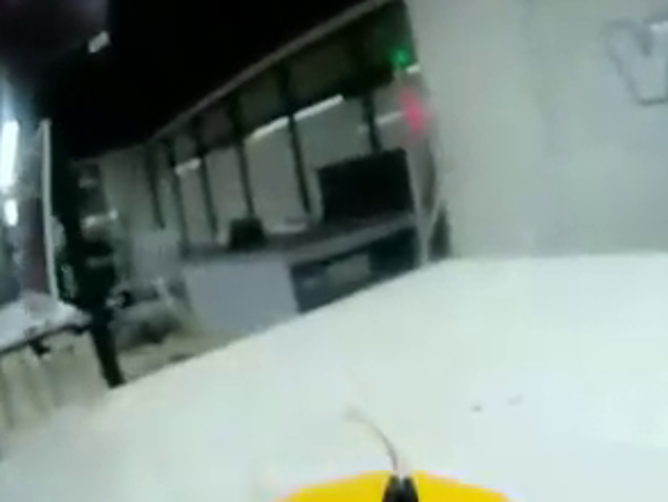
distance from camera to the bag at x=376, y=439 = 0.39 meters
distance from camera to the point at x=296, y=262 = 2.30 meters
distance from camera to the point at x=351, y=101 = 3.74 meters
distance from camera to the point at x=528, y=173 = 2.44 meters
